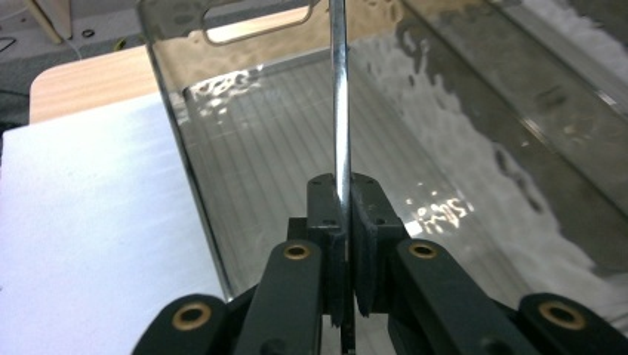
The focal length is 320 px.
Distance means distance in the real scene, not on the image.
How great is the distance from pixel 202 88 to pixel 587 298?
0.968 feet

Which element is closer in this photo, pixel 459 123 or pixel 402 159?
pixel 459 123

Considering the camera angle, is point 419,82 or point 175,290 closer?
point 175,290

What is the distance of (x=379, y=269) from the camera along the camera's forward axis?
7.8cm

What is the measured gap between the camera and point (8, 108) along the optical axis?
1206 millimetres

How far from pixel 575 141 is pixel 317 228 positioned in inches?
6.97

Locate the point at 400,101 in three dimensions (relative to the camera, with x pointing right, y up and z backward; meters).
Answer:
(0.064, 0.057, -0.239)

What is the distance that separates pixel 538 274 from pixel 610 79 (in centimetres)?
20.5

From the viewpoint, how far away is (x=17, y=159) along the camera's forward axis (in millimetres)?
223

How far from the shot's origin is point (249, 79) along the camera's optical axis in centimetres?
26.5

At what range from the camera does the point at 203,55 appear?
0.249 m

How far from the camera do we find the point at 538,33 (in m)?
0.305

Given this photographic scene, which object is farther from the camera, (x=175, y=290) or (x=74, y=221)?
(x=74, y=221)

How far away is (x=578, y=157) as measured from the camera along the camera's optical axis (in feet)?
0.585

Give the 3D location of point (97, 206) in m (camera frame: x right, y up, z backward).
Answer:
(-0.140, -0.018, -0.206)

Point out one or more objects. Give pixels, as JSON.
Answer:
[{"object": "thin metal rod", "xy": [339, 104]}]

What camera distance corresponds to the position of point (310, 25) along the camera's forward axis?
0.264m

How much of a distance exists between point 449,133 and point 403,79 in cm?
5.4
